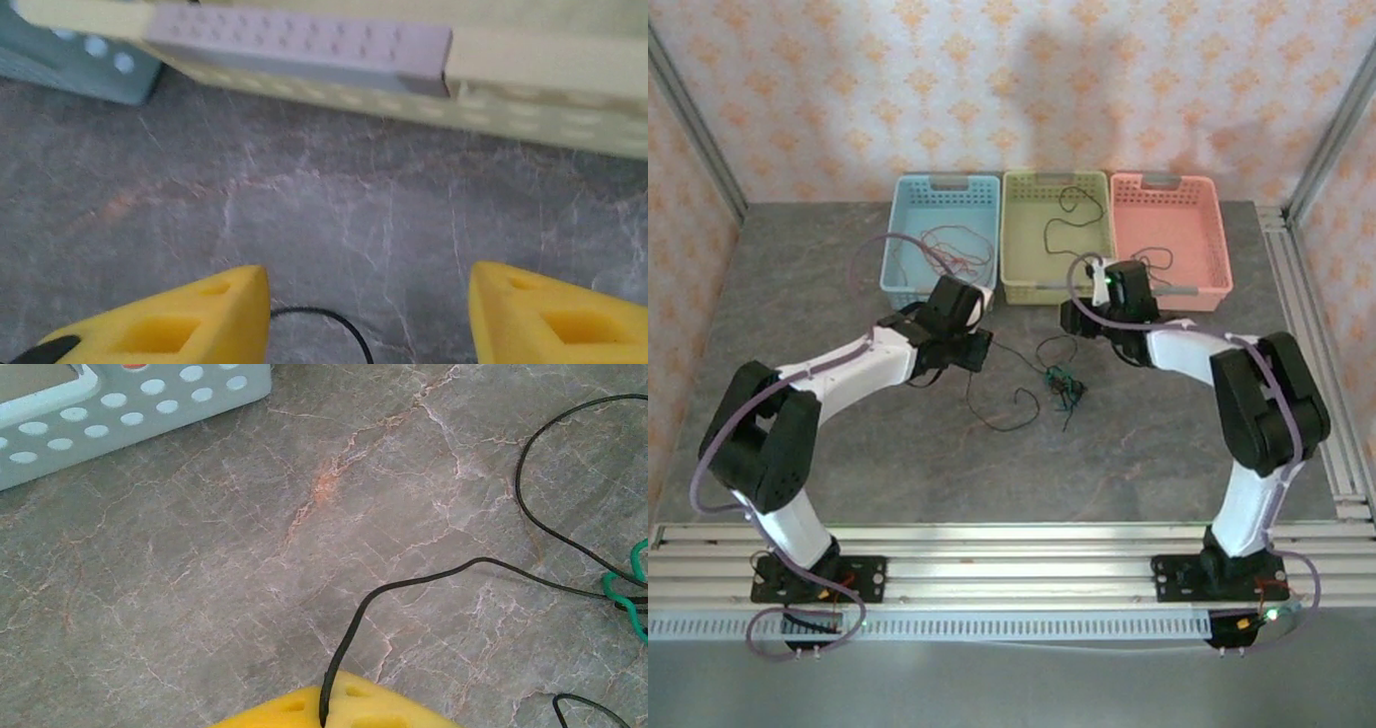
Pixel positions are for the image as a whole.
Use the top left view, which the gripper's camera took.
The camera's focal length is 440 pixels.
**Is my end effector aligned on the yellow-green basket at [564, 65] inside 30 millimetres? Return a boolean.**
False

**camera to the yellow-green basket at [564, 65] distance pls
Reply in plain English.**
It's about 75 millimetres away.

